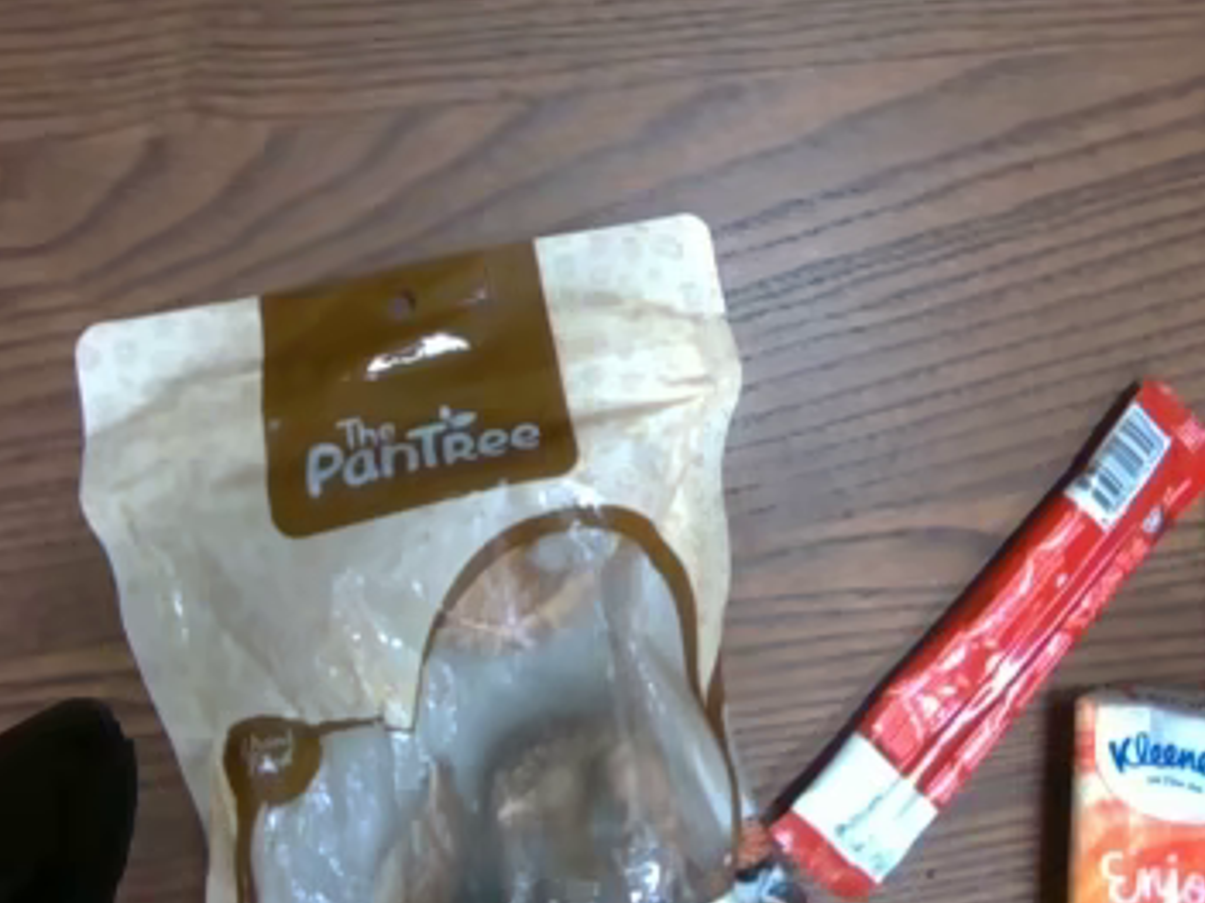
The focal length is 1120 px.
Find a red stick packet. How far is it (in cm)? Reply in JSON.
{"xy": [935, 715], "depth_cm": 28.6}
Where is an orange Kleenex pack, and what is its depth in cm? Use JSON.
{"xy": [1196, 798], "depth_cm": 26.7}
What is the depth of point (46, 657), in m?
0.264
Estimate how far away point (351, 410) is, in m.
0.261
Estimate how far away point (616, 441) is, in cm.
26.6
